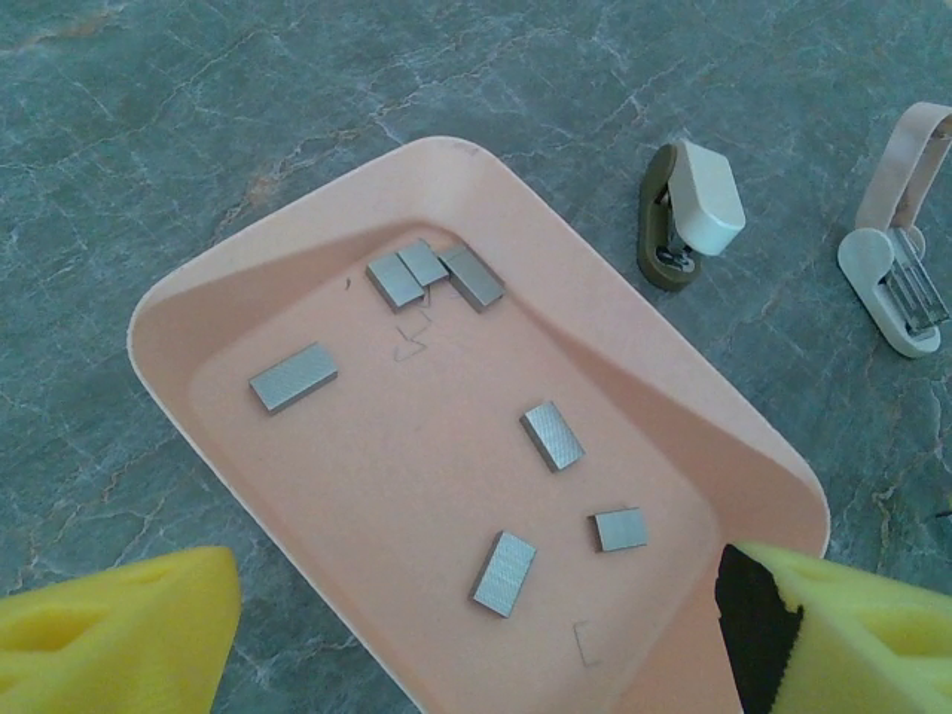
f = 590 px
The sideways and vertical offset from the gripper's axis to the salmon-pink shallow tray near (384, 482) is 2.9 cm to the left and 4.5 cm down.
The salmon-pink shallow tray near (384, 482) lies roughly 9.8 cm from the fingertips.
